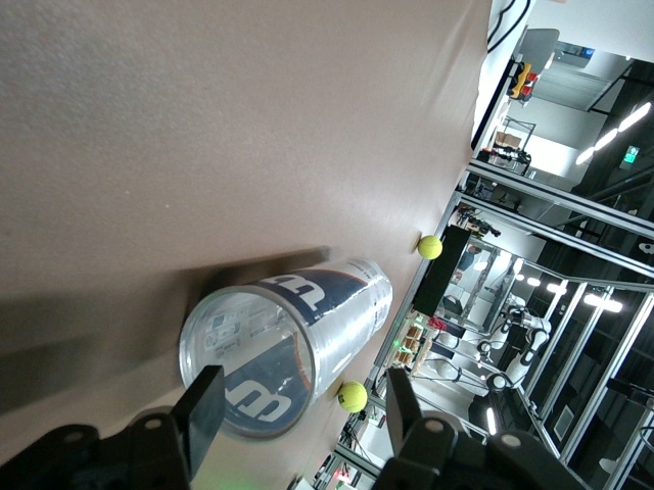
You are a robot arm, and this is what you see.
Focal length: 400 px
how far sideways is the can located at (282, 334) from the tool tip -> Best guess: 2.0 centimetres left.
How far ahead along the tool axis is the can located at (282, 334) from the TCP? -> Approx. 8.9 centimetres.
